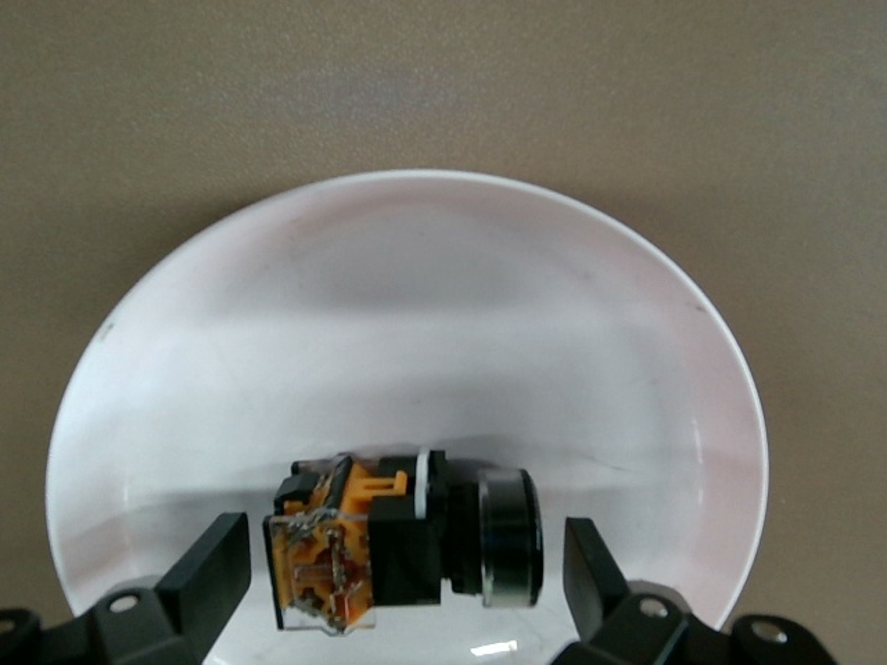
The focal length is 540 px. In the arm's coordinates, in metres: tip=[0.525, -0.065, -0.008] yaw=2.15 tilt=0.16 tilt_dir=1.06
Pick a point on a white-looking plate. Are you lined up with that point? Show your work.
White-looking plate: at (478, 317)
Where the gripper would land: (411, 529)
Gap right in the picture ~ 0.019 m
Gap up in the picture ~ 0.068 m
Picture right, in the arm's axes = (cos(yaw), sin(yaw)) = (cos(2.15), sin(2.15)) = (-0.547, 0.837)
Picture up, in the arm's axes = (-sin(yaw), cos(yaw)) = (-0.837, -0.547)
Move = gap right * picture right + gap up * picture up = 0.019 * (-0.547, 0.837) + 0.068 * (-0.837, -0.547) = (-0.067, -0.021) m
Goal = tip + move = (0.525, -0.065) + (-0.067, -0.021) = (0.458, -0.086) m
Length of the move = sqrt((-0.067)**2 + (-0.021)**2) = 0.070 m
Lined up (within 0.02 m)? 0.070 >= 0.02, so no
